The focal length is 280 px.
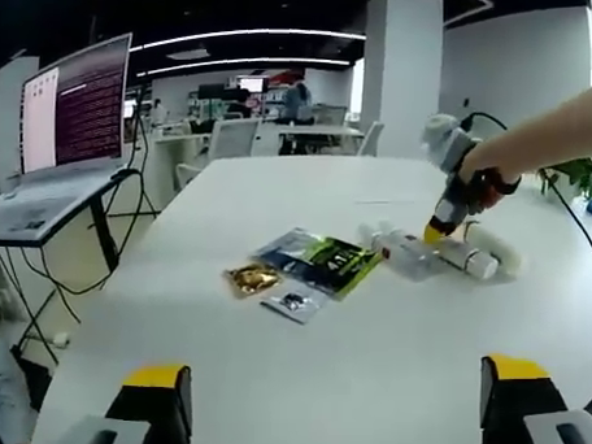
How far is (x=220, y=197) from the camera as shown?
65.6 cm

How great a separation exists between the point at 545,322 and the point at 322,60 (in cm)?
636.3

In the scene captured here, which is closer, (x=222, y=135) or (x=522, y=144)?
(x=522, y=144)

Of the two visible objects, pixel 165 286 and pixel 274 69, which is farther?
pixel 274 69

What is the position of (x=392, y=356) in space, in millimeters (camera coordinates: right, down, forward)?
(88, 127, 225)

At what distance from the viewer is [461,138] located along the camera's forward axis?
0.982 feet

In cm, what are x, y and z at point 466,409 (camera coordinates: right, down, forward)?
(13.7, 15.7, 15.6)

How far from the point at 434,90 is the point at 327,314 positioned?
128.51 inches

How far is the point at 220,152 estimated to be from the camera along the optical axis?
174.7cm

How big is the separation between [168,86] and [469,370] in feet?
22.692

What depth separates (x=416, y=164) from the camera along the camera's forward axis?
3.609 ft

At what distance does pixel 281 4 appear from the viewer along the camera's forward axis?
3.320 metres

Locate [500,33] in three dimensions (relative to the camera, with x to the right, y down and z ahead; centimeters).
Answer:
(234.2, -239.8, 203.5)

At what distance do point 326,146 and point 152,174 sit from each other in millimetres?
2161

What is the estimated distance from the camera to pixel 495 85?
234.8 centimetres

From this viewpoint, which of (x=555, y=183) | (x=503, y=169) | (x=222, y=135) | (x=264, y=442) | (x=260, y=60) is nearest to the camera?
(x=264, y=442)

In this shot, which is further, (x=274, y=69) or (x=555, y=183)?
(x=274, y=69)

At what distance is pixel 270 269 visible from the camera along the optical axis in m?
0.366

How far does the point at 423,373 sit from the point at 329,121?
3.775m

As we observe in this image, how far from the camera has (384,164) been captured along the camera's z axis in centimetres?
106.1

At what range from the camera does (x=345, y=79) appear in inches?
219.04

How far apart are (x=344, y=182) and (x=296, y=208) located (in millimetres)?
257

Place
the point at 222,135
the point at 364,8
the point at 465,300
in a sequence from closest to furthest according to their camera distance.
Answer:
the point at 465,300
the point at 222,135
the point at 364,8
